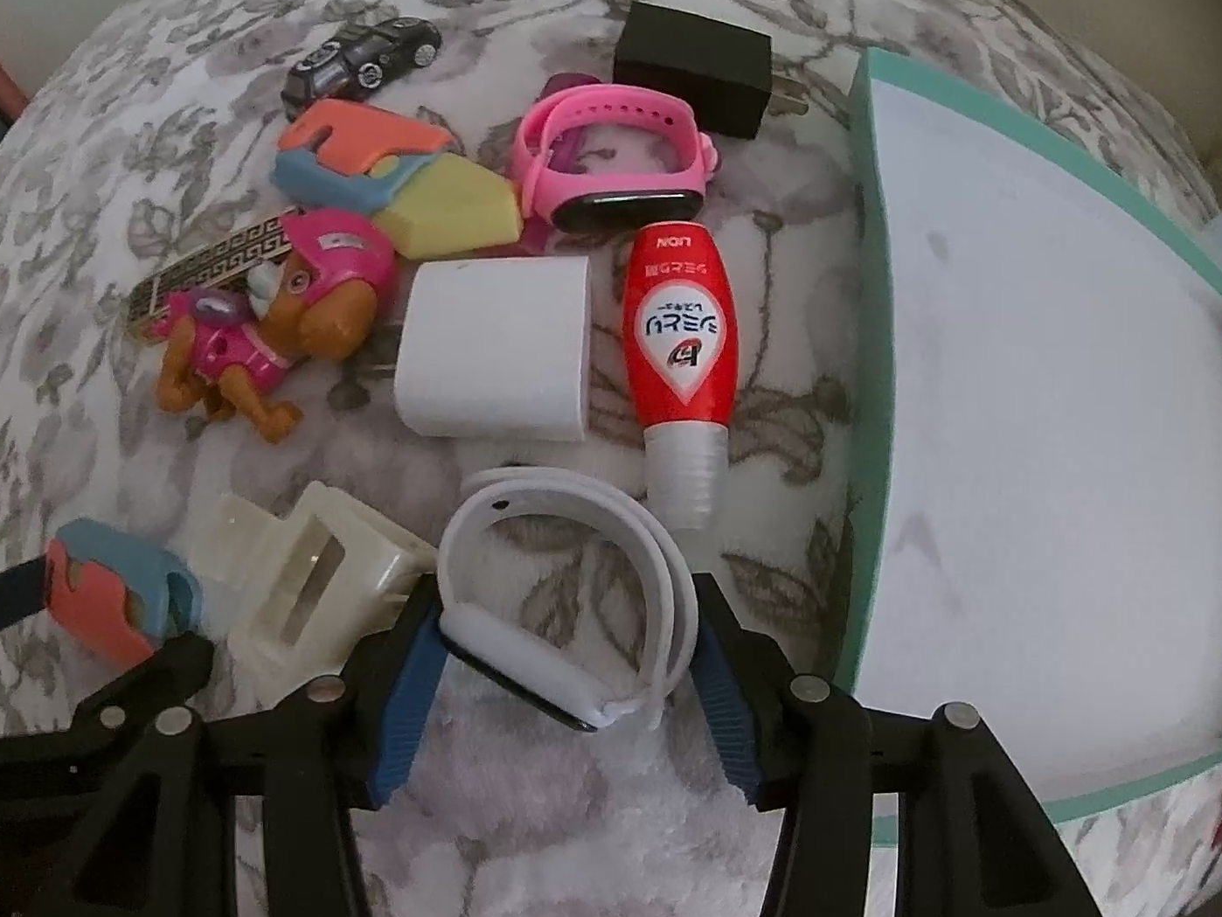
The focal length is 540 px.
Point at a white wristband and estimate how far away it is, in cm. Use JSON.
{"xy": [503, 493], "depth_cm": 11.3}
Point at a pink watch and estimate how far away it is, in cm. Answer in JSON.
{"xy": [571, 201], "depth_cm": 12.6}
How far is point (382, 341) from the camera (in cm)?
14.7
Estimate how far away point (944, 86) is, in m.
0.12
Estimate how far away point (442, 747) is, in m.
0.12
